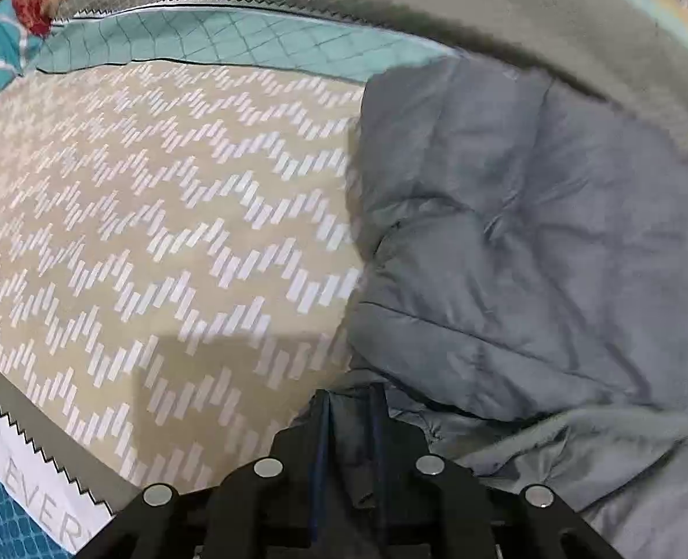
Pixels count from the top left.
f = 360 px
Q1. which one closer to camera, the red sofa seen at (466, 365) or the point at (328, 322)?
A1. I don't see a red sofa.

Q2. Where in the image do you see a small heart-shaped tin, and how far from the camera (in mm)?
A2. I'd need a view that shows the small heart-shaped tin, and this one doesn't.

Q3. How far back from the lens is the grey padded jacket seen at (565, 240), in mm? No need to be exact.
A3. 119 mm

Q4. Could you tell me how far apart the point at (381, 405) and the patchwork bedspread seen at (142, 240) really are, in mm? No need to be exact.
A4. 152 mm

